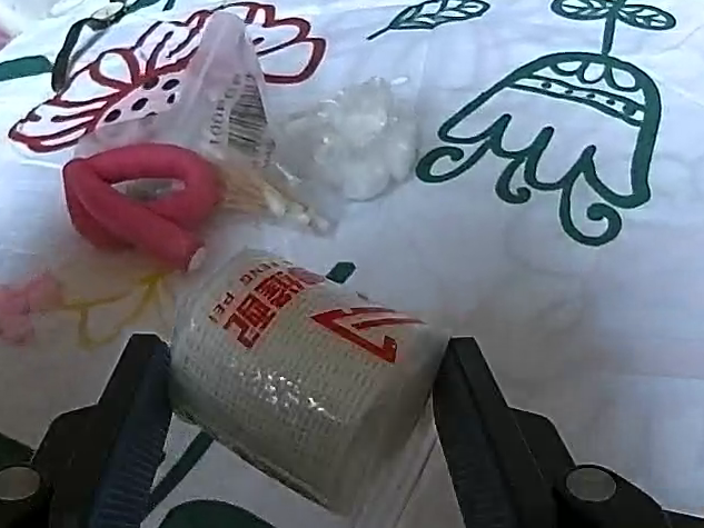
Counting pixel rows from the top of the image, which of the pink foam curler or the white bandage roll has the higher row index? Answer in JSON.
Answer:
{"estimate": "the white bandage roll"}
Along the camera's left-right direction, which way would the pink foam curler have to move to get farther from the white bandage roll: left or right? Answer in JSON.
Answer:
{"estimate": "left"}
If a crop mistakenly cut the pink foam curler out of the photo, which half was removed, right or left? Answer in JSON.
Answer:
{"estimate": "left"}
Applying a synthetic depth-of-field filter focused right near the lens, which would lose less detail, the pink foam curler or the white bandage roll? Answer in JSON.
Answer:
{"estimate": "the white bandage roll"}
